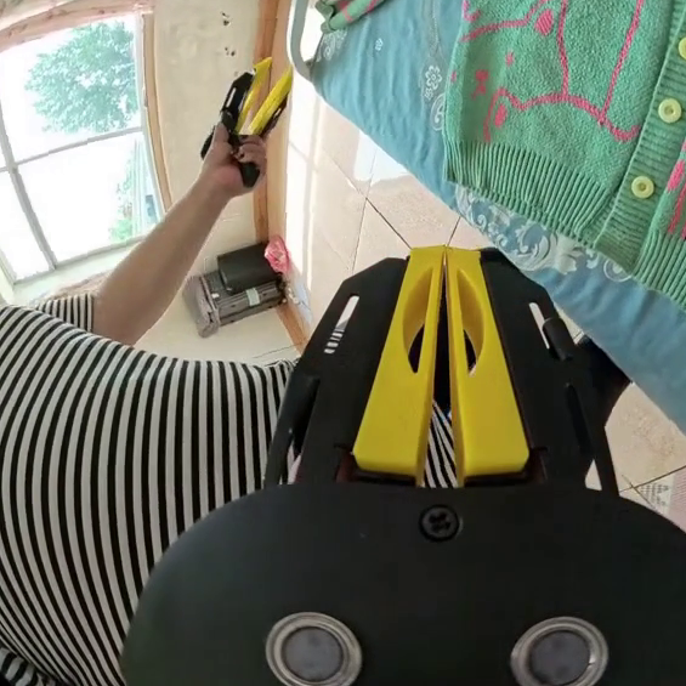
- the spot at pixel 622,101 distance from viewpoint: 24.4cm
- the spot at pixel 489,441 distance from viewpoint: 6.4cm
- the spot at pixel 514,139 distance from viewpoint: 42.0cm
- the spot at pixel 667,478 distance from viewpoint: 98.2cm
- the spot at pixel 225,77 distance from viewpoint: 281.4cm
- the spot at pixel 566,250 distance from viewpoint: 43.8cm
